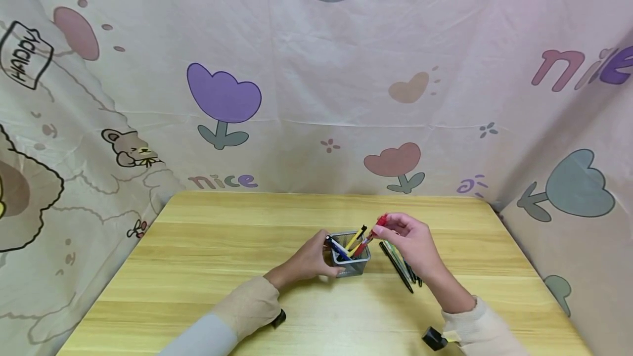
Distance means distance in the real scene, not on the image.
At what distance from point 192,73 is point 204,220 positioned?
42.3cm

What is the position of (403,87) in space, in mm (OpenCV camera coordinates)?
(161, -198, 454)

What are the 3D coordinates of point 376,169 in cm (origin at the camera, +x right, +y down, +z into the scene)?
(15.2, -2.5, 64.6)

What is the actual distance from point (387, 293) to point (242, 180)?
511mm

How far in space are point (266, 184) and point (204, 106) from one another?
30.4cm

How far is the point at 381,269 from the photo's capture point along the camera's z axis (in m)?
0.555

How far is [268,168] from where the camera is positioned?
0.646 m

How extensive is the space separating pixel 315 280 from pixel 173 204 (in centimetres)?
49.1

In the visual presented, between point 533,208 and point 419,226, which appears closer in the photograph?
point 419,226

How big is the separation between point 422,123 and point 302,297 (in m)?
0.513

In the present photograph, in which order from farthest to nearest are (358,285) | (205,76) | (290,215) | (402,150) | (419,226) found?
(290,215), (402,150), (358,285), (205,76), (419,226)

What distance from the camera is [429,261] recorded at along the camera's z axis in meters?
0.380

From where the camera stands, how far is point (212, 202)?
703mm

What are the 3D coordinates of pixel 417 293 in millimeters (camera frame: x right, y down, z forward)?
(211, 287, 510)

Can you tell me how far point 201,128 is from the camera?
537 millimetres

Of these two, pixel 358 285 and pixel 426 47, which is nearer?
pixel 426 47

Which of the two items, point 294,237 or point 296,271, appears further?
point 294,237

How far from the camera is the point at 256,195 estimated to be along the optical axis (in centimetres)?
72.6

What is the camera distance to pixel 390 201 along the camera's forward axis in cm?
72.8

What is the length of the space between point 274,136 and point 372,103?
24.1cm

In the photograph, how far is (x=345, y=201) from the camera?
73.0 cm

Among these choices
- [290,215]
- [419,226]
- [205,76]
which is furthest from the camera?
[290,215]

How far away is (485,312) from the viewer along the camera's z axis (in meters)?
0.341
